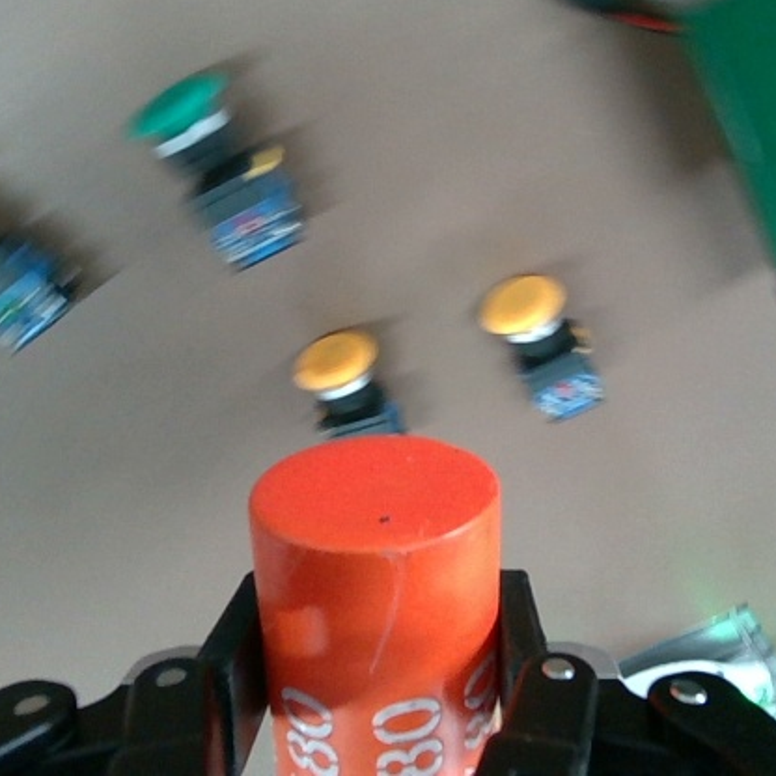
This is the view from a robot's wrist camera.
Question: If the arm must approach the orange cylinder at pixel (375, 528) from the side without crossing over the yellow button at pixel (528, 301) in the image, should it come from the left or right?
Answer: Left

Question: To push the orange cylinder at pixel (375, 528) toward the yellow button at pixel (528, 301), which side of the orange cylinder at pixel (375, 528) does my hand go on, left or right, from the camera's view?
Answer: Left

